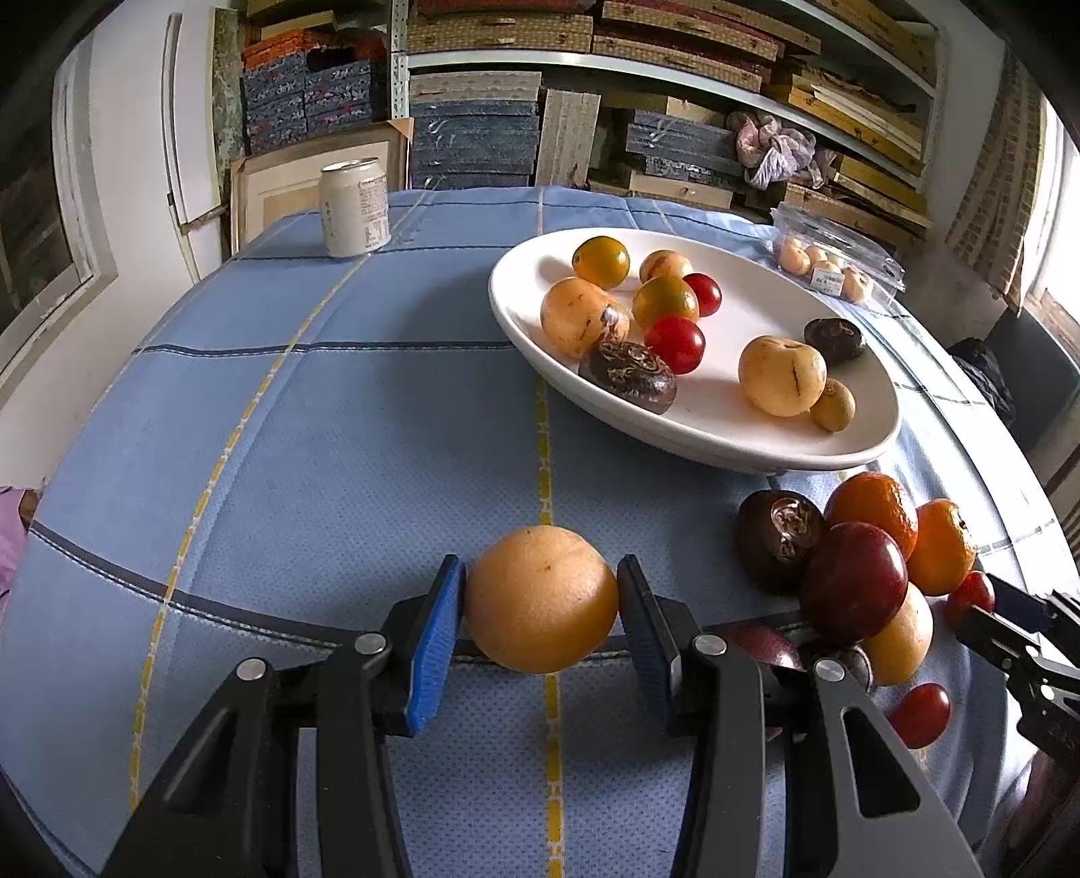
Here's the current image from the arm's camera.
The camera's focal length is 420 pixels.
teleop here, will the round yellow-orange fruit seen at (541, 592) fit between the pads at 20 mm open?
No
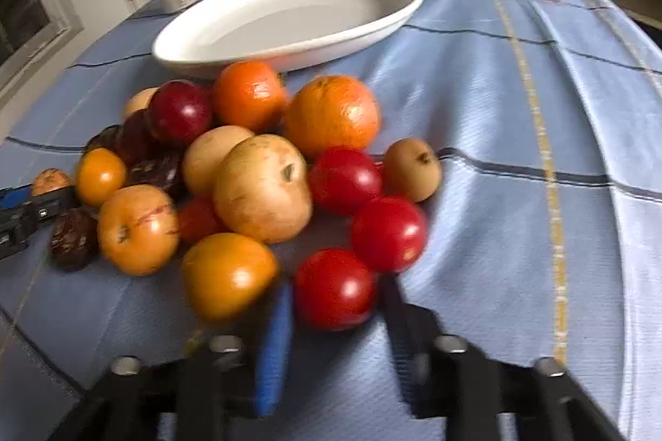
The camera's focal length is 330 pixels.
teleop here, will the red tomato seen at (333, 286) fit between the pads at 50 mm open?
Yes
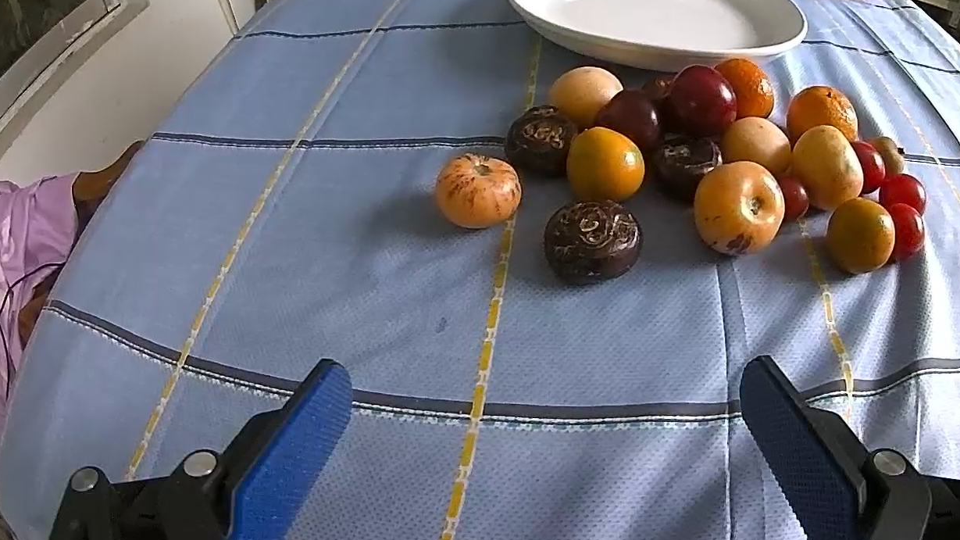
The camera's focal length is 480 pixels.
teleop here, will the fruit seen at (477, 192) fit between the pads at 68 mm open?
Yes
